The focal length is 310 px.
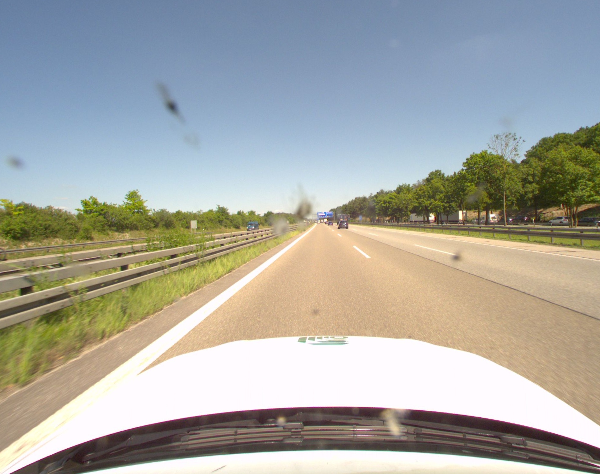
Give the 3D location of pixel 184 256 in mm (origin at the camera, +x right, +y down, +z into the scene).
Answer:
(-2950, 466, 8189)

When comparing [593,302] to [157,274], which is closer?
[593,302]

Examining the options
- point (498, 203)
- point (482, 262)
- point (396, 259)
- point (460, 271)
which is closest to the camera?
point (460, 271)

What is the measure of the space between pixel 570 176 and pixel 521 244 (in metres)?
19.3

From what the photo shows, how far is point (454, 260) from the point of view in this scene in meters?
10.6

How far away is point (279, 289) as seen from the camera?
272 inches

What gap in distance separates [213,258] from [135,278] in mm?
4390

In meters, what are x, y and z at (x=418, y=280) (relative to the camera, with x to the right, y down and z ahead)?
(2.93, 1.04, 7.47)

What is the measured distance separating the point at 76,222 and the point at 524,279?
48.2 m

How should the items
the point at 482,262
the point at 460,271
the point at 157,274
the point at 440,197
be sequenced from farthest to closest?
1. the point at 440,197
2. the point at 482,262
3. the point at 460,271
4. the point at 157,274

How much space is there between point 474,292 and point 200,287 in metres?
6.01

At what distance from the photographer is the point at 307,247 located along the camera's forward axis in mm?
18143

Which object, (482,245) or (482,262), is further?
(482,245)

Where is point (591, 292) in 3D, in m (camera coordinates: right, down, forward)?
(5.72, 1.07, 5.76)

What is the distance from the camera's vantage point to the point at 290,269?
32.7 feet

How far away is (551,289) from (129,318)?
781 centimetres

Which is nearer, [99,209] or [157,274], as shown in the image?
[157,274]

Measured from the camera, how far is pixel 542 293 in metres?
5.75

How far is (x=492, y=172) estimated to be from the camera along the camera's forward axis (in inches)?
1706

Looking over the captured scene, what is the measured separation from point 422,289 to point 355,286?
147 cm

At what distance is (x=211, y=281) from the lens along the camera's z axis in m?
8.02

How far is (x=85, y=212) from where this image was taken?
47.8 metres

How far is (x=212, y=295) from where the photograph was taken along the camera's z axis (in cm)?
656
